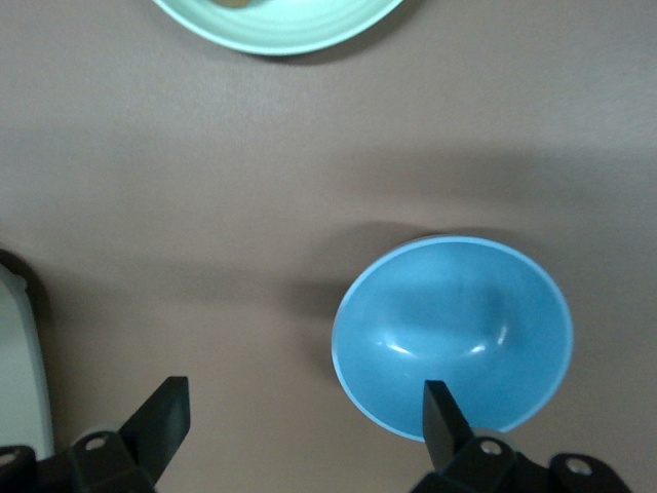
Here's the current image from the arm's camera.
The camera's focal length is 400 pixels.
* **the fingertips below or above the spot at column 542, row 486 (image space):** above
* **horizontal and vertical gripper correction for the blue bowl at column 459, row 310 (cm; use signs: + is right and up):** 9.9, 1.1
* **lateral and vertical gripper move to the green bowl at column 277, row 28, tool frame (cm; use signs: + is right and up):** -2.2, 18.6
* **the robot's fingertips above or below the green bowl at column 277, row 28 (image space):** below
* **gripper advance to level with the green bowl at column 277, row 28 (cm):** 8.5
